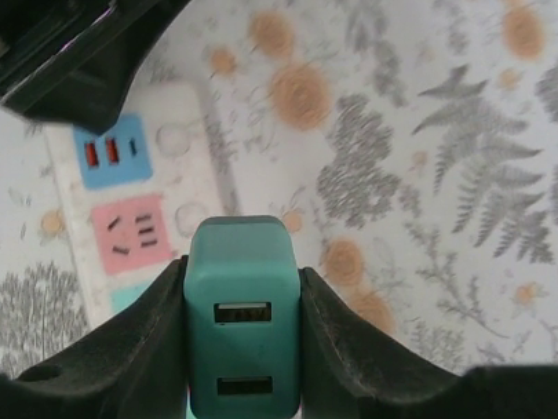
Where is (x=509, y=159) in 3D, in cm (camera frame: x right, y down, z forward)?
(16.5, -3.6, 39.6)

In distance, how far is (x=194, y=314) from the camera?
11.6cm

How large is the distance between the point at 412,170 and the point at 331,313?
27.5 cm

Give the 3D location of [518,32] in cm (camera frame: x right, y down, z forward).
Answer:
(17.9, -13.2, 41.1)

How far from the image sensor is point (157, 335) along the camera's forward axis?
0.304 feet

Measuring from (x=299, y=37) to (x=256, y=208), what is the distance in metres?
0.11

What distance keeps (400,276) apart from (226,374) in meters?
0.25

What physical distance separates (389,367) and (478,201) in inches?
12.93

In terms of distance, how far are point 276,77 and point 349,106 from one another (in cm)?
5.2

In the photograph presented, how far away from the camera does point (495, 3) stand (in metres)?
0.41

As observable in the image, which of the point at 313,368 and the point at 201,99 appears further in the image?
the point at 201,99

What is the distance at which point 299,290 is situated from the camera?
119 millimetres

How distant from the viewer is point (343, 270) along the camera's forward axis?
1.111 feet

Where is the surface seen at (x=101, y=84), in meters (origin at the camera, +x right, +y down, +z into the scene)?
(-0.072, -0.051, 0.216)

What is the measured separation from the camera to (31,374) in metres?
0.07

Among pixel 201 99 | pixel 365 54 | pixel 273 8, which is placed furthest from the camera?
pixel 365 54

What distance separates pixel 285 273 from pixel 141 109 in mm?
180

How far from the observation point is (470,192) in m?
0.38

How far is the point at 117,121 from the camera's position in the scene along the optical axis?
0.870 feet

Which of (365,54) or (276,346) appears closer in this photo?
(276,346)

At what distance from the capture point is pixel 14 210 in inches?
10.67

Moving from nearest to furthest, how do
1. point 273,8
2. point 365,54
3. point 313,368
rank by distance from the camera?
point 313,368 < point 273,8 < point 365,54
